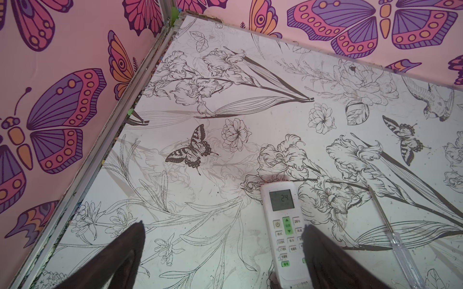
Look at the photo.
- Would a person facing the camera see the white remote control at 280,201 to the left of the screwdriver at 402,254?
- No
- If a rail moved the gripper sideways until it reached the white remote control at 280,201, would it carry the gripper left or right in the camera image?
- Right
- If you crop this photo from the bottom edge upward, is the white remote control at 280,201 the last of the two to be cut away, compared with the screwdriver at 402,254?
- Yes
